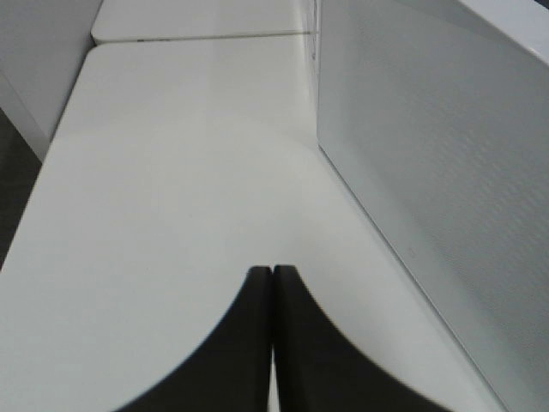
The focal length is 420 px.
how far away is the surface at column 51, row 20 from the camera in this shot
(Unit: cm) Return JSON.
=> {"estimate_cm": 53.6}
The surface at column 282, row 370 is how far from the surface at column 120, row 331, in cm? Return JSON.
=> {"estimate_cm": 32.1}
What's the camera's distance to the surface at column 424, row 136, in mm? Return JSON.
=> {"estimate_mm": 273}
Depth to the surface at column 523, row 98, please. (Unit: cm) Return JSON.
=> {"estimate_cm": 19.1}
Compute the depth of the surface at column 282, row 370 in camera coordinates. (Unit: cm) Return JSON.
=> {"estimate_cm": 8.8}
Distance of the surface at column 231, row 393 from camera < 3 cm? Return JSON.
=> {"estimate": false}
